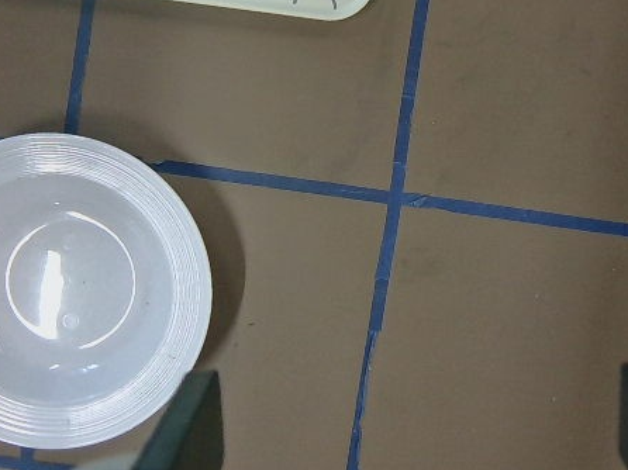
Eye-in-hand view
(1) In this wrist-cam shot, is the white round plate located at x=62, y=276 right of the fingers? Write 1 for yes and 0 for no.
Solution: 0
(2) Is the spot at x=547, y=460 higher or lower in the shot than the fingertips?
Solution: lower
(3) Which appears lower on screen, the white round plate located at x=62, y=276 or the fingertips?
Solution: the fingertips
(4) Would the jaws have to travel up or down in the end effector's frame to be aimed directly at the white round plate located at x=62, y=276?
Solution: down
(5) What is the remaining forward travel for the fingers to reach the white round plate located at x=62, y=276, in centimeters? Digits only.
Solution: 31.9
